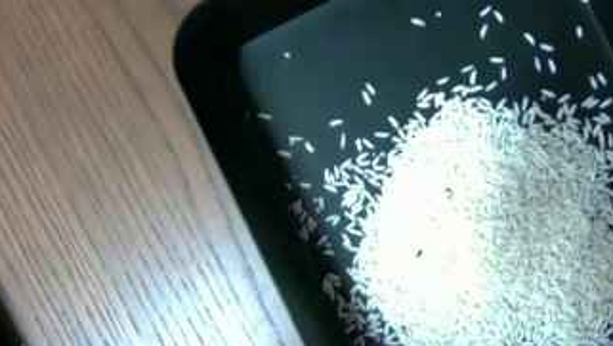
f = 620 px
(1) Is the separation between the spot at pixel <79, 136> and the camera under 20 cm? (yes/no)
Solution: no
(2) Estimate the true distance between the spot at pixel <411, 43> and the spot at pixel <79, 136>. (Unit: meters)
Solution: about 0.165 m
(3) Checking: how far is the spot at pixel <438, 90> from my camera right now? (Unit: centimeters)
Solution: about 27.9 cm
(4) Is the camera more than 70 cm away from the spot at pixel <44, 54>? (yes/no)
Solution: no
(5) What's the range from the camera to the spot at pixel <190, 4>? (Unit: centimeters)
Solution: about 30.5 cm
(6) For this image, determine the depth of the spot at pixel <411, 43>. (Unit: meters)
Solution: about 0.282 m
